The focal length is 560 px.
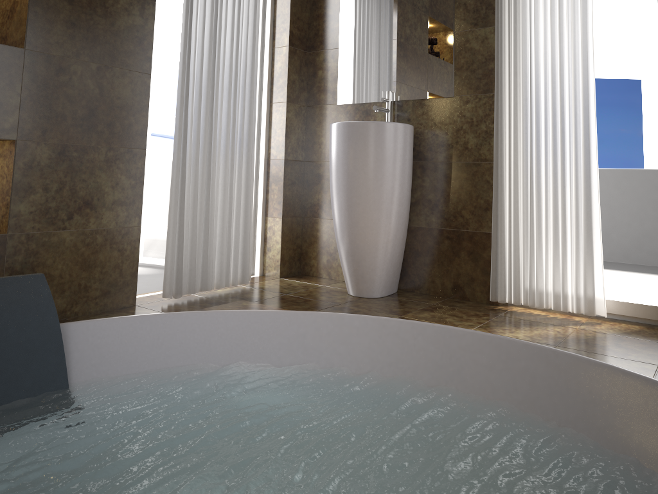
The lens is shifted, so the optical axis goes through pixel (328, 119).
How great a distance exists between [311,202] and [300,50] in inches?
38.4

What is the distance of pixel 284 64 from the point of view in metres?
3.50

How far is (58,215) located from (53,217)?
2 centimetres

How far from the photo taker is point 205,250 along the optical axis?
280cm

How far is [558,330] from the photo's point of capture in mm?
2318

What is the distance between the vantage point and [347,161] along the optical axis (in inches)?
112

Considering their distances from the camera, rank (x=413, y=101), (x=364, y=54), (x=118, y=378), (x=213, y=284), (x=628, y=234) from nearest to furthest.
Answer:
1. (x=118, y=378)
2. (x=213, y=284)
3. (x=413, y=101)
4. (x=364, y=54)
5. (x=628, y=234)

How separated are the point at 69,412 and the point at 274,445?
1.50 ft

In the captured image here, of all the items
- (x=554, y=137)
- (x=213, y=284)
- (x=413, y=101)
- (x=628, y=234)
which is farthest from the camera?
(x=628, y=234)

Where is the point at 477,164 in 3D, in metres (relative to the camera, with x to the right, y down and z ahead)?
(0.78, 0.24, 2.90)

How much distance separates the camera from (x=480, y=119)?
2.92m

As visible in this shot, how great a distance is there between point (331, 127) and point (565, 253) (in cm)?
130

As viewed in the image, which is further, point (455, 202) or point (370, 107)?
point (370, 107)

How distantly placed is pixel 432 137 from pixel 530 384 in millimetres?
1839

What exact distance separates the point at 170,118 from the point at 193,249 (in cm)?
137

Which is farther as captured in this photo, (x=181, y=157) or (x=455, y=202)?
(x=455, y=202)

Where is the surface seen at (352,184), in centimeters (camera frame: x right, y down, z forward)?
(12, 33, 283)

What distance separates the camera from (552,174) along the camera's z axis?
264 cm

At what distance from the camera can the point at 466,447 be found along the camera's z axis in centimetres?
110

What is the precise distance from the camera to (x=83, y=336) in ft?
4.69

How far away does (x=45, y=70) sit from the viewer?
2245mm

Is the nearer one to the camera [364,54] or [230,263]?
[230,263]

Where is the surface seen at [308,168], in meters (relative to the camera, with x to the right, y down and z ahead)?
(-0.13, 0.32, 3.56)
